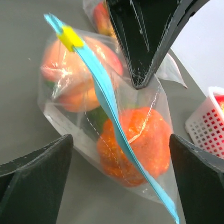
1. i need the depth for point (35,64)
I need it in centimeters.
28.3 centimeters.
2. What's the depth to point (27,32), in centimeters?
30.8 centimeters.
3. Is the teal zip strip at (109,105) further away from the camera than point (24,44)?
no
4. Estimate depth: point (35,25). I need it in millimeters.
It's about 327 millimeters away.
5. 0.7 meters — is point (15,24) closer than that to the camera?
yes
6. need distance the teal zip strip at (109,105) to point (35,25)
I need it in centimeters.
28.4 centimeters or so.
